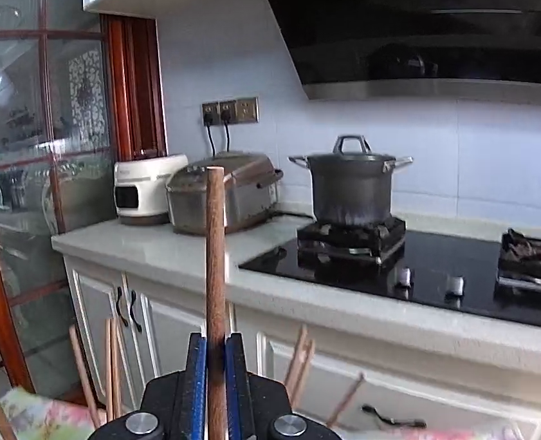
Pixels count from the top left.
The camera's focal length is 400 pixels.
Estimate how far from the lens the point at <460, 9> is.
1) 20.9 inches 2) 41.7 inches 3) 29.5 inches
3)
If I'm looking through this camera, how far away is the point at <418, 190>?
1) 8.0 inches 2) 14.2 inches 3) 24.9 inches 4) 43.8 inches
4)
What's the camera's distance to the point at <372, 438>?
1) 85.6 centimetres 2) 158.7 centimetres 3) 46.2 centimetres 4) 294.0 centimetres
3)
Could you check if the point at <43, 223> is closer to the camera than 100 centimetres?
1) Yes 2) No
2)
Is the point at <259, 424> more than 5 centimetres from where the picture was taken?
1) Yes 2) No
1)
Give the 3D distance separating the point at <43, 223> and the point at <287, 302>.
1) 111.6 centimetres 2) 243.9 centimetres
1)
